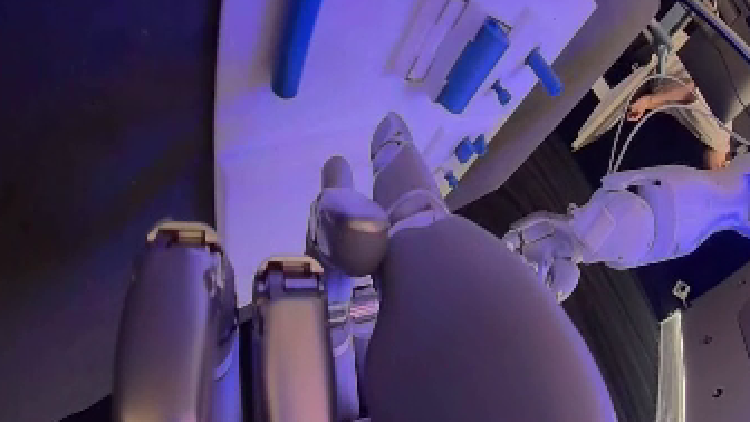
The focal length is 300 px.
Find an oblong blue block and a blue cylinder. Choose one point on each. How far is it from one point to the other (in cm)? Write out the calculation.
Oblong blue block: pixel (474, 61), depth ≈ 18.3 cm
Blue cylinder: pixel (297, 27), depth ≈ 10.4 cm
Difference across the image ≈ 9.2 cm
Depth difference = 18.3 - 10.4 = 7.9 cm
Distance = sqrt(difference across the image^2 + depth difference^2) = sqrt(9.2^2 + 7.9^2) = 12.1 cm
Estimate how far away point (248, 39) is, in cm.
10.8
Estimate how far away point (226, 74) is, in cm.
11.3
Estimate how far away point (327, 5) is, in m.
0.120
